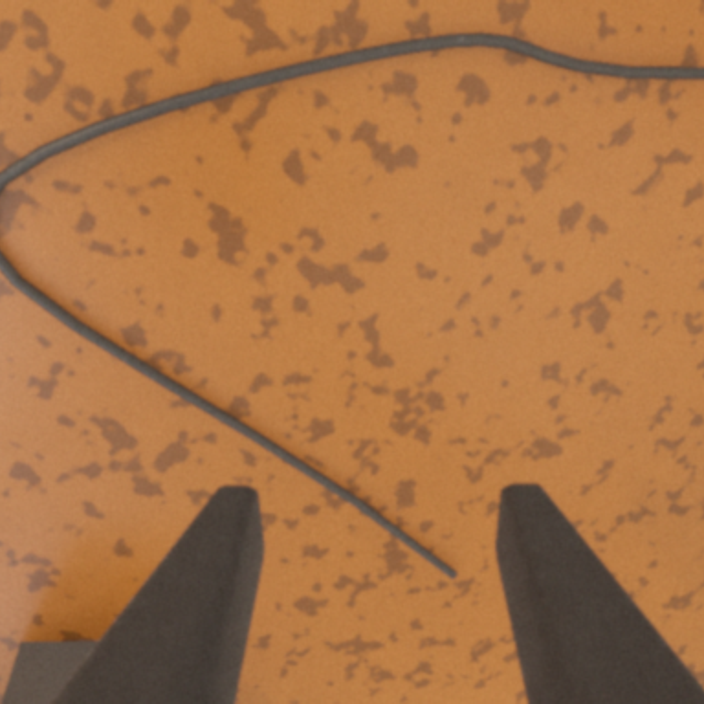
Query: How far ahead of your fingertips is pixel (497, 41), counting only the way the gripper faces, in centimetres? Return JSON.
Result: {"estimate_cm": 12.1}
Query: Which way is pixel (497, 41) from the gripper, left or right? Return JSON.
Result: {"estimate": "right"}
Query: Going 6 centimeters along the direction the fingers point: short of pixel (690, 285) still? Return JSON.
Result: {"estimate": true}
Query: Horizontal alignment with pixel (428, 571) requires moving which way, left or right? Return JSON.
Result: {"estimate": "right"}
Query: To get pixel (428, 571) straight ahead of the gripper, up or down in its camera view? Return JSON.
Result: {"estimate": "down"}
Query: Distance the end effector must still advance to draw level with pixel (428, 571), in centimetres? Return JSON.
Result: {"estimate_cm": 11.6}
Query: Sideways move to line up with pixel (690, 285), please. Report lengths in centimetres. Return JSON. Count right as positive.
Result: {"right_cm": 11.0}
